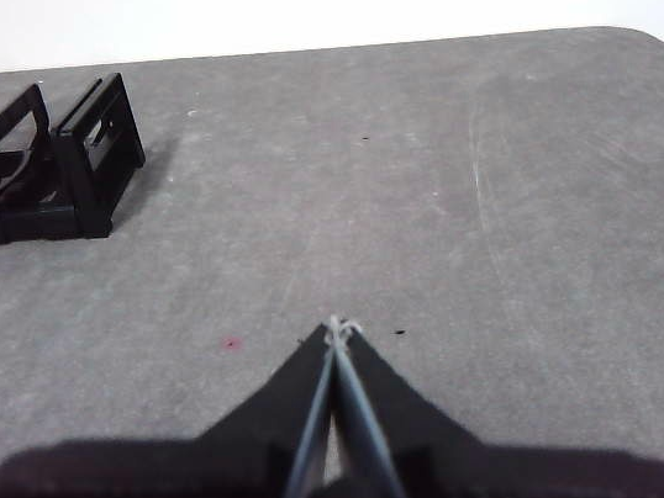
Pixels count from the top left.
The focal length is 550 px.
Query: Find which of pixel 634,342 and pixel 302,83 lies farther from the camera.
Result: Pixel 302,83.
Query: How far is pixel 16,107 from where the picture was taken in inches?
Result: 15.9 inches.
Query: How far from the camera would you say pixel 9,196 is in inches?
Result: 16.0 inches.
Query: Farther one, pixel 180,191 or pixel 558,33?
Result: Pixel 558,33.
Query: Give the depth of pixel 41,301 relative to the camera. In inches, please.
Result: 13.2 inches.
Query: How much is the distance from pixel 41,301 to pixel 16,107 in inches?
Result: 6.3 inches.
